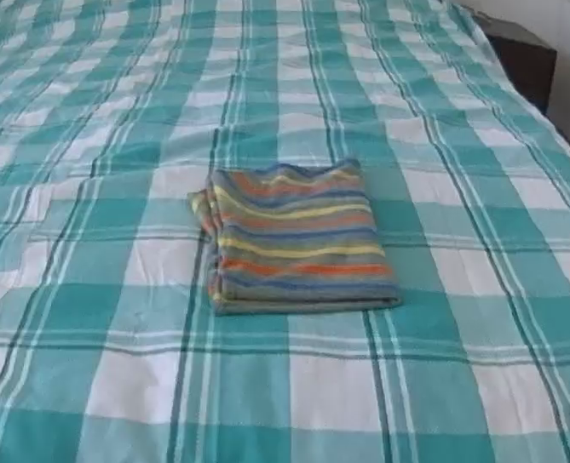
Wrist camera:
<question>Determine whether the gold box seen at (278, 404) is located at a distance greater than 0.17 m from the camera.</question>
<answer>gold box not found</answer>
